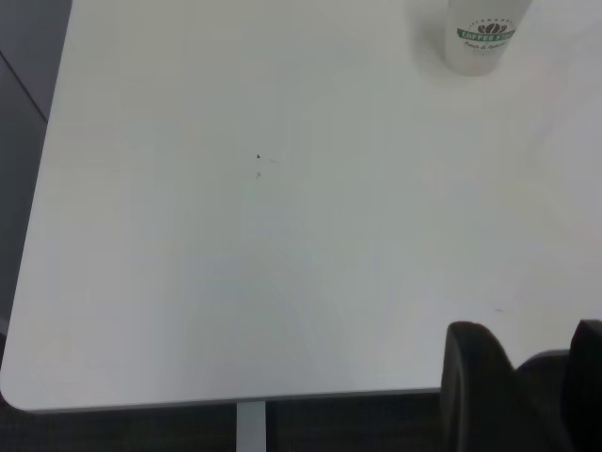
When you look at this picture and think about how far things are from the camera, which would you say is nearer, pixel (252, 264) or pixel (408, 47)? pixel (252, 264)
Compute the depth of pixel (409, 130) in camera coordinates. about 579mm
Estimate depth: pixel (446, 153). about 565mm
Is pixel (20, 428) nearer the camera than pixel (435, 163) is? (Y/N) N
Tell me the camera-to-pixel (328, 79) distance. about 613mm
